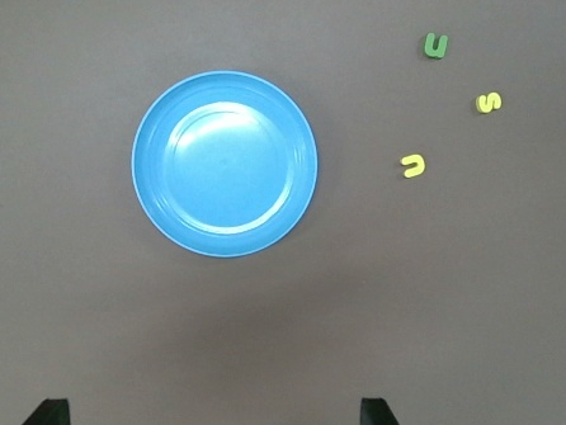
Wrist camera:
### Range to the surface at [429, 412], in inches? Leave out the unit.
24.0

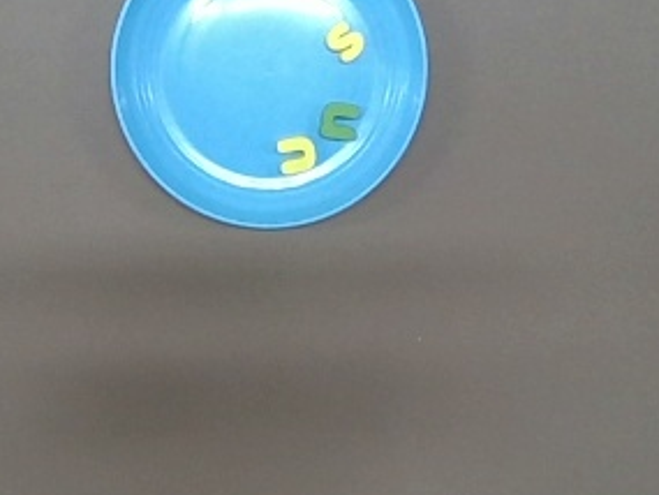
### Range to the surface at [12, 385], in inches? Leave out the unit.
23.7

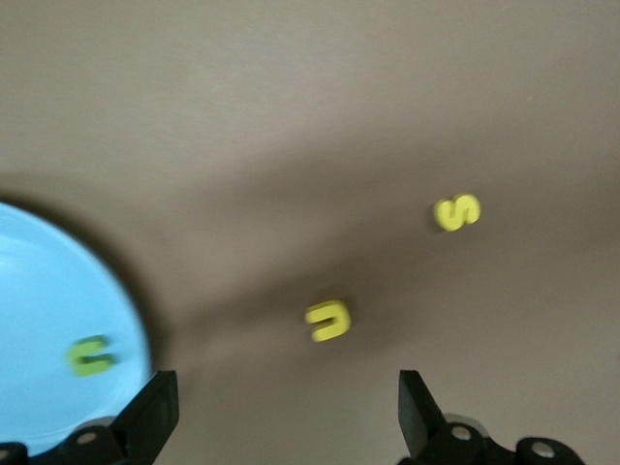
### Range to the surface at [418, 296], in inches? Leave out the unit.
9.9

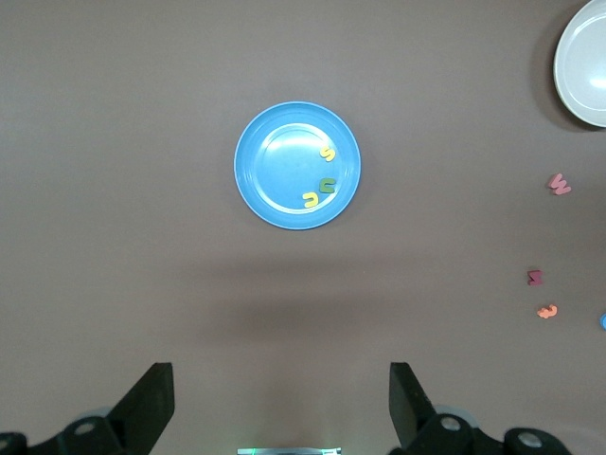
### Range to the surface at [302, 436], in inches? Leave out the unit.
26.7

